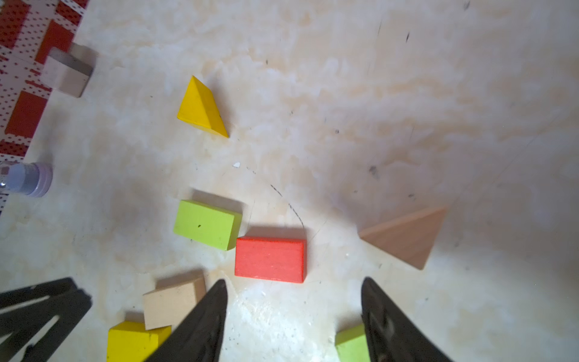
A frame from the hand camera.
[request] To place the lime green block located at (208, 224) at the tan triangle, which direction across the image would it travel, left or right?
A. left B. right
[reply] B
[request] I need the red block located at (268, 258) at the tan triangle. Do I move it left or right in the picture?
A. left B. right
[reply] B
